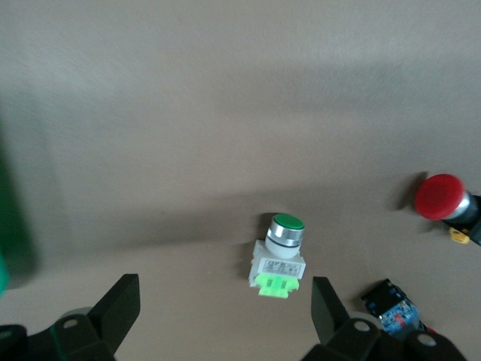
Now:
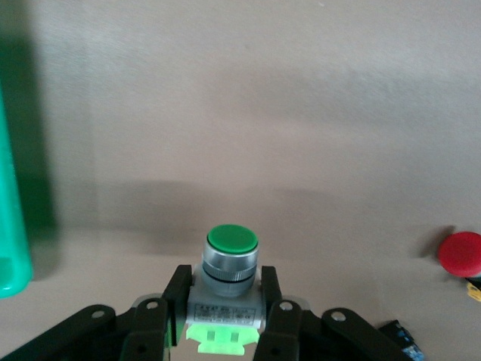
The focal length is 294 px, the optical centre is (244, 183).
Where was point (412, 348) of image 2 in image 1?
[404, 303]
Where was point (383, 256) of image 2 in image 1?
[361, 213]
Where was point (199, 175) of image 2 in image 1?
[157, 158]
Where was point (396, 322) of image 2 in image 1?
[387, 280]
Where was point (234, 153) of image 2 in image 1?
[188, 129]
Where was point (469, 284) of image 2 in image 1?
[451, 229]
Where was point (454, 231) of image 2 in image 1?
[427, 176]
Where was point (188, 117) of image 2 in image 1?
[135, 99]
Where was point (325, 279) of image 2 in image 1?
[306, 246]
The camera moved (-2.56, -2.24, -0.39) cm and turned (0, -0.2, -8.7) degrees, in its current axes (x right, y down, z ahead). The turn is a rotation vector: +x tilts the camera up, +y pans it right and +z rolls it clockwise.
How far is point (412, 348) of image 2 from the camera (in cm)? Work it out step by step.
Same point in image 1: (404, 303)
Lens distortion: small
With the camera's turn undone = (404, 303) rotated by (0, 0.2, 8.7) degrees = (385, 326)
Disparity in x = 385 - 412 = -27 px
Pixels from centre = 385 - 244 = 141 px
Depth = (focal length * move right - pixels from centre * move ahead) / disparity = (294 * (-2.56) - 141 * (-0.39)) / (-27) = (-752.64 - (-54.99)) / (-27) = -697.65 / (-27) = 25.8 cm
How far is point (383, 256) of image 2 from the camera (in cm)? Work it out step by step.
Same point in image 1: (361, 213)
Lens distortion: small
With the camera's turn undone = (361, 213) rotated by (0, 0.2, 8.7) degrees = (356, 230)
Disparity in x = 356 - 383 = -27 px
Pixels from centre = 356 - 244 = 112 px
Depth = (focal length * move right - pixels from centre * move ahead) / disparity = (294 * (-2.56) - 112 * (-0.39)) / (-27) = (-752.64 - (-43.68)) / (-27) = -708.96 / (-27) = 26.3 cm
